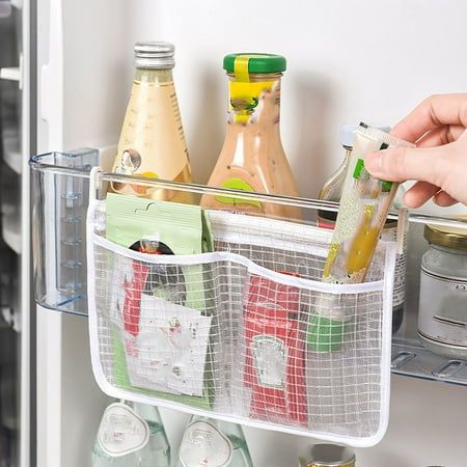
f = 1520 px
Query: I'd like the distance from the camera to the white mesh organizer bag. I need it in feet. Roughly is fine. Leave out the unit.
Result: 4
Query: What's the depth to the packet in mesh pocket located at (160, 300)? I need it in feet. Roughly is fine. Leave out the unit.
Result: 4
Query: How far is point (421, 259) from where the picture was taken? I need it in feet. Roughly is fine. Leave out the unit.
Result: 4
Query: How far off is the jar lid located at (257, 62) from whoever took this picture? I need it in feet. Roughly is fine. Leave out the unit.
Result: 4
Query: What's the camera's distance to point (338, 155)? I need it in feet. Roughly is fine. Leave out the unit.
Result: 5
